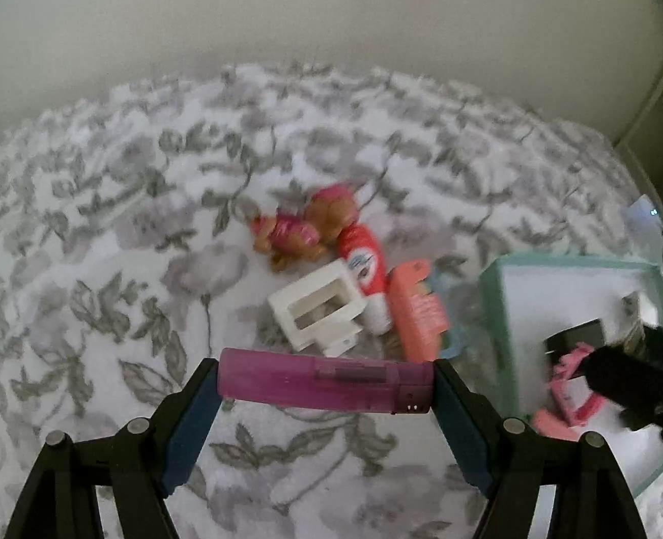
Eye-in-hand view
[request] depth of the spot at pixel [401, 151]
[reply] 279 millimetres
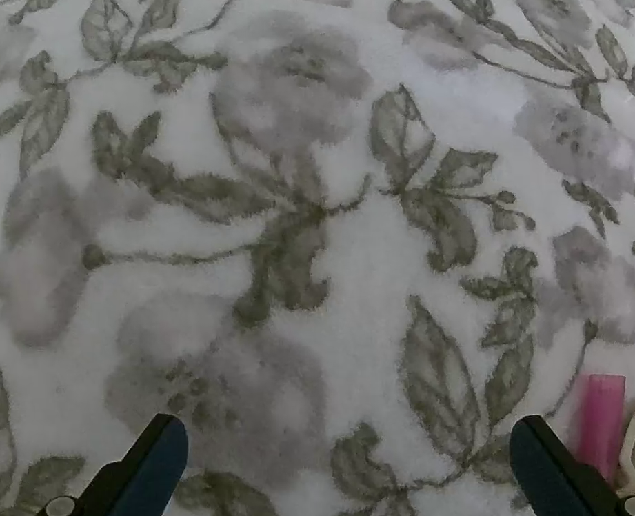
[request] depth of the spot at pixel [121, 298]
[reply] 131 millimetres
